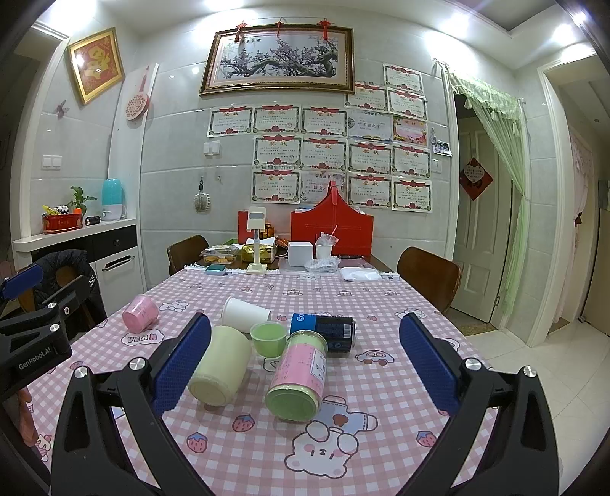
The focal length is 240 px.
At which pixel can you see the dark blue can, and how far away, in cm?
(322,331), 37.8 cm

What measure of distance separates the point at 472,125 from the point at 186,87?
253.4 centimetres

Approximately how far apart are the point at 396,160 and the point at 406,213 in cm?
32.7

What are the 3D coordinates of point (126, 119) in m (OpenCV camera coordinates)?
(-1.310, -0.946, 1.151)

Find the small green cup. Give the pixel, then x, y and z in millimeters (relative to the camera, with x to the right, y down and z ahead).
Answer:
(268, 337), at (-61, 149, 371)

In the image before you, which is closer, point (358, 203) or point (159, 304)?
point (159, 304)

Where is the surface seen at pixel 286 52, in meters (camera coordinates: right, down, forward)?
(-0.119, -1.258, 1.118)

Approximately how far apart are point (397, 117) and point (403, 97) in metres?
0.173

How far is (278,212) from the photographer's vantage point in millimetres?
1338

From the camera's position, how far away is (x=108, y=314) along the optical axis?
1005mm

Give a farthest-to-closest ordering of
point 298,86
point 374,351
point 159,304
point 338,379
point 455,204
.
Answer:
point 455,204
point 298,86
point 159,304
point 374,351
point 338,379

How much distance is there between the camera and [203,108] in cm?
120.3

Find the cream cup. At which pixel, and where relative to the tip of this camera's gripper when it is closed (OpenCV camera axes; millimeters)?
(219, 366), offset (-108, 111, 126)

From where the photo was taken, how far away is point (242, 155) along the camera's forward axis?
1272 mm

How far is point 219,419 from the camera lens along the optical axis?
8.94 inches

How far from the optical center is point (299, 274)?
0.831m

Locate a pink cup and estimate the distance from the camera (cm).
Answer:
(140, 314), 38.2 cm

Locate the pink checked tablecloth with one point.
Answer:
[236, 450]

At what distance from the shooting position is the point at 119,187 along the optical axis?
3.985ft

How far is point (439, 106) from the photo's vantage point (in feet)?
3.916

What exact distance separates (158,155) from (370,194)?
1.395 metres

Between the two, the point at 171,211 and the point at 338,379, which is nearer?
the point at 338,379

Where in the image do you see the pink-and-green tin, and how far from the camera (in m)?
(299, 376), 0.250 m
